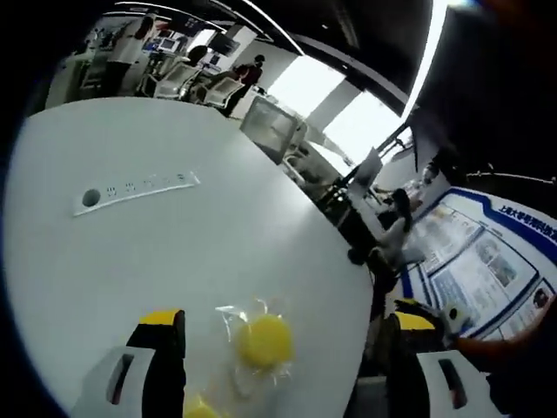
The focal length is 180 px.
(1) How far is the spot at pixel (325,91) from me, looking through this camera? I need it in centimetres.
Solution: Around 361.3 cm.
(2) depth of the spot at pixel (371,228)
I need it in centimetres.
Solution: Around 71.2 cm.
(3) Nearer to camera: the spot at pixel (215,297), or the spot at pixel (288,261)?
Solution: The spot at pixel (215,297).
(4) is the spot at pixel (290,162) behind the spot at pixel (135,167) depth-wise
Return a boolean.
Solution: True
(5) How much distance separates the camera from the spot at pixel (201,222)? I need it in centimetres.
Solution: Around 31.8 cm.
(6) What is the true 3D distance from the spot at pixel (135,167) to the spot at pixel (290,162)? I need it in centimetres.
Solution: Around 203.9 cm.
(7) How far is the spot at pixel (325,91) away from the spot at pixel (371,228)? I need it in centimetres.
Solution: Around 452.4 cm.
